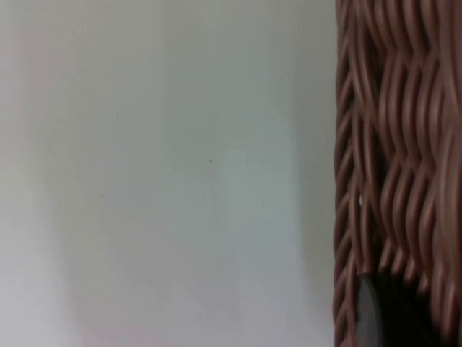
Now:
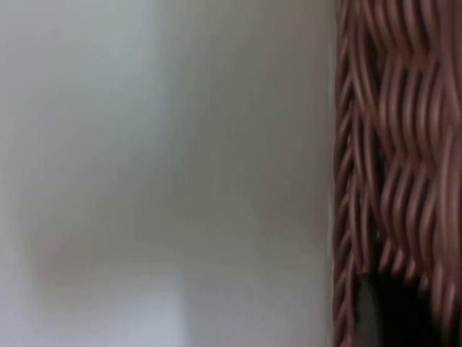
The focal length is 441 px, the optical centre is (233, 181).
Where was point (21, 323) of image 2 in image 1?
out of view
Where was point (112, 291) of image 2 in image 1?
out of view
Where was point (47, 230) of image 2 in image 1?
out of view
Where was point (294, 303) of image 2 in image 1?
out of view
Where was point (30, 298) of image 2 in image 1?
out of view
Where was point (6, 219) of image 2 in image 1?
out of view
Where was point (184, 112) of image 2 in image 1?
out of view
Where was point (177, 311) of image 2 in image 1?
out of view
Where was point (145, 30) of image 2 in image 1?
out of view
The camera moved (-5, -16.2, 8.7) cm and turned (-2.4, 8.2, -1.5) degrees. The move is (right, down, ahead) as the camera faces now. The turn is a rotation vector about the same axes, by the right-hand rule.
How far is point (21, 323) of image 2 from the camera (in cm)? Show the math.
Same point in image 1: out of view, so can't triangulate
Depth by eye ≈ 11.0 cm
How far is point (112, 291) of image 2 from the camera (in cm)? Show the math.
Same point in image 1: out of view, so can't triangulate
Depth by eye ≈ 12.0 cm
